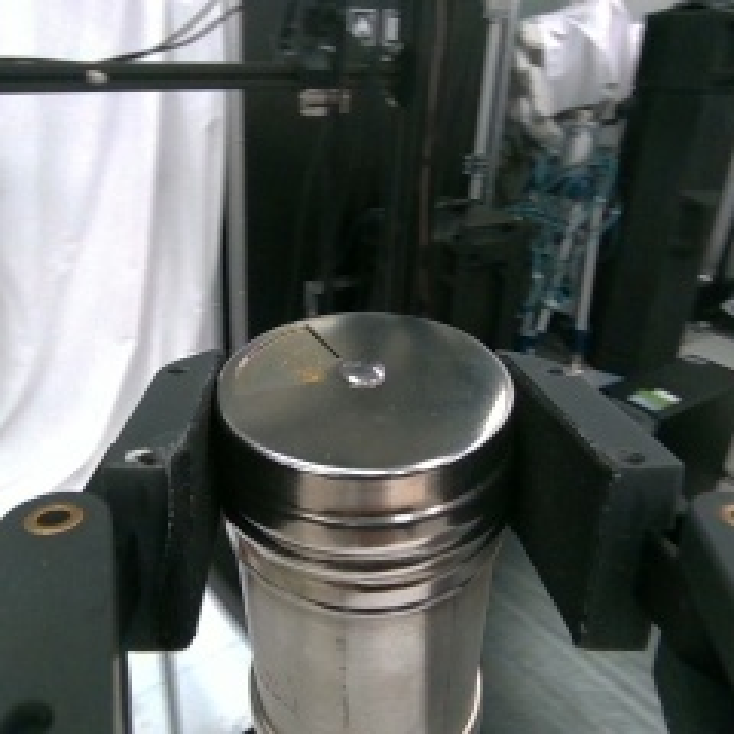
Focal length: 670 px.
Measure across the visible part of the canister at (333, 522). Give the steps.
Real size ≈ 3.4 cm
Endpoints: (227, 522), (500, 522)
Size in pixels = 500 − 227 = 273 px
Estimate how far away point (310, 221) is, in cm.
207.3
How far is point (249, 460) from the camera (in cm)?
7.6
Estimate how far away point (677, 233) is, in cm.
212.0
